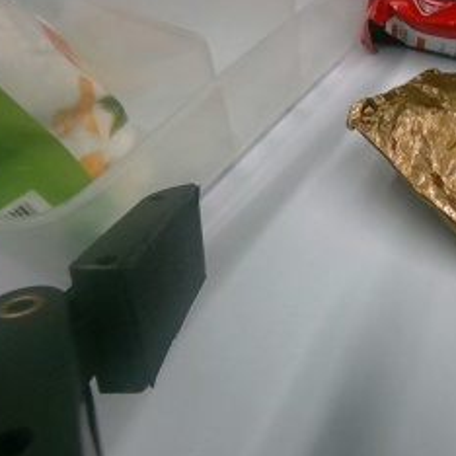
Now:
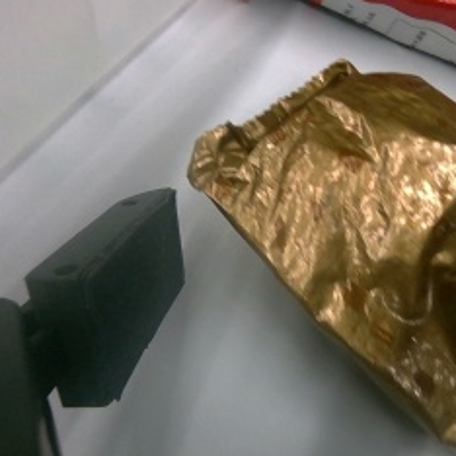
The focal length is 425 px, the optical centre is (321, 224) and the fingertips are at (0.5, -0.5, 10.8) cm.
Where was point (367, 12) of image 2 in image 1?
[455, 47]
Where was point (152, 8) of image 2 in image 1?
[323, 60]
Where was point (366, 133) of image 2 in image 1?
[442, 96]
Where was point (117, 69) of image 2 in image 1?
[304, 95]
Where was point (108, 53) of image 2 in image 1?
[302, 85]
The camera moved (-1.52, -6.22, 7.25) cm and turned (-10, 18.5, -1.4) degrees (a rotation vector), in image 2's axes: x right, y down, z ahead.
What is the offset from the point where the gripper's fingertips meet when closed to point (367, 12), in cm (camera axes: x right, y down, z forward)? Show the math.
Match in image 1: (455, 47)
Lens distortion: small
Corrected for the turn = (455, 47) rotated by (10, -18.5, 1.4) degrees = (324, -34)
Parallax in y = -34 − 12 = -46 px
Pixels from centre = -34 − 224 = -258 px
Depth = (focal length × move down − pixels from centre × move ahead) / parallax = (425 × (-6.22) − (-258) × 7.25) / (-46) = (-2643.5 − (-1870.5)) / (-46) = -773 / (-46) = 16.8 cm
Right of the camera = (x − centre x) × depth / focal length = (367 − 321) × 16.8 / 425 = 1.8 cm
Down from the camera = (y − centre y) × depth / focal length = (12 − 224) × 16.8 / 425 = -8.4 cm
Offset = (right, down, depth) − fingertips = (1.8, -8.4, 16.8) − (0.5, -0.5, 10.8) = (1.3, -7.9, 6.0) cm
Between the fingers? no
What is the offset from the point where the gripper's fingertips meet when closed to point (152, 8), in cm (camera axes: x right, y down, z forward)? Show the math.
Match in image 1: (323, 60)
Lens distortion: small
Corrected for the turn = (323, 60) rotated by (10, -18.5, 1.4) degrees = (180, -47)
Parallax in y = -47 − 8 = -55 px
Pixels from centre = -47 − 224 = -271 px
Depth = (focal length × move down − pixels from centre × move ahead) / parallax = (425 × (-6.22) − (-271) × 7.25) / (-55) = (-2643.5 − (-1964.75)) / (-55) = -678.75 / (-55) = 12.3 cm
Right of the camera = (x − centre x) × depth / focal length = (152 − 321) × 12.3 / 425 = -4.9 cm
Down from the camera = (y − centre y) × depth / focal length = (8 − 224) × 12.3 / 425 = -6.3 cm
Offset = (right, down, depth) − fingertips = (-4.9, -6.3, 12.3) − (0.5, -0.5, 10.8) = (-5.4, -5.8, 1.5) cm
Between the fingers? no
